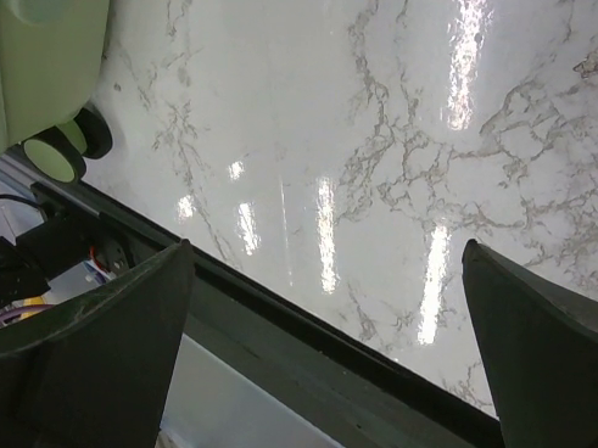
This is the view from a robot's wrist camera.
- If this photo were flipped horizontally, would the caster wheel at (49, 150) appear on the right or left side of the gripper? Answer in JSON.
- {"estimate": "right"}
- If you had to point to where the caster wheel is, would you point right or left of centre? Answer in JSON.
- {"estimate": "left"}
